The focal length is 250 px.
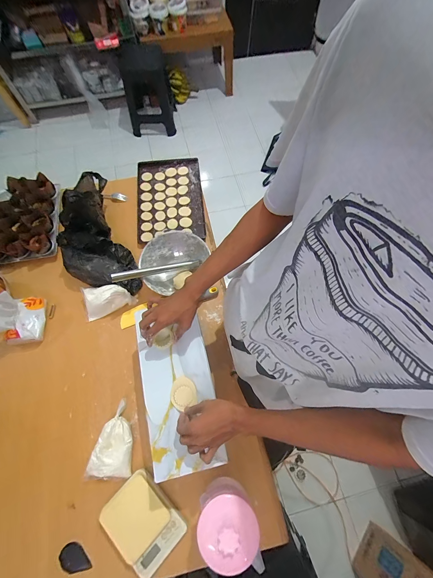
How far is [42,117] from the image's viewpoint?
5.985 ft

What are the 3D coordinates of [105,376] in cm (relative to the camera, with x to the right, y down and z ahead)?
(-32.4, 25.6, 71.9)

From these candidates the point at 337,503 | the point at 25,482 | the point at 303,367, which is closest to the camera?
the point at 303,367

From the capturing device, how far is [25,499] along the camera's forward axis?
0.62m

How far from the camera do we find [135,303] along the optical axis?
0.77 metres

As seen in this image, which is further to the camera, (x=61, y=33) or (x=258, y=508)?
(x=61, y=33)

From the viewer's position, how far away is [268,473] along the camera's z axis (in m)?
0.66

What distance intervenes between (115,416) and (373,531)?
1.31 meters

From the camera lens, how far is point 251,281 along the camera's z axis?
460mm

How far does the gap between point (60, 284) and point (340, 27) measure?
0.91 metres

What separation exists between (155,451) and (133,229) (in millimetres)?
778

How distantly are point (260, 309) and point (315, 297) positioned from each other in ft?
0.47

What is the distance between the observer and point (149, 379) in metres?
0.58

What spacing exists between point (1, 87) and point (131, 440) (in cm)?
229.6

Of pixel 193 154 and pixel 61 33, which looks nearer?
pixel 61 33

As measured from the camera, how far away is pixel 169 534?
574 millimetres

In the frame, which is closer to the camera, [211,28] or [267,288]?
[267,288]

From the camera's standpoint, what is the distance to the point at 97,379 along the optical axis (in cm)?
71.5

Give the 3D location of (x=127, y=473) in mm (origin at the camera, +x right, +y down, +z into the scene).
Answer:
(-224, 467, 625)

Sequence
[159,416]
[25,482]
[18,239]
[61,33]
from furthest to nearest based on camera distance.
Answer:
[61,33] > [18,239] > [25,482] > [159,416]

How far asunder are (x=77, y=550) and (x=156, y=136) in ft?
8.01

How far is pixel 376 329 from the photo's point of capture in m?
0.23

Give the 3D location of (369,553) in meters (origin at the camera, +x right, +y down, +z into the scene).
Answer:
(0.659, 1.141, 1.063)
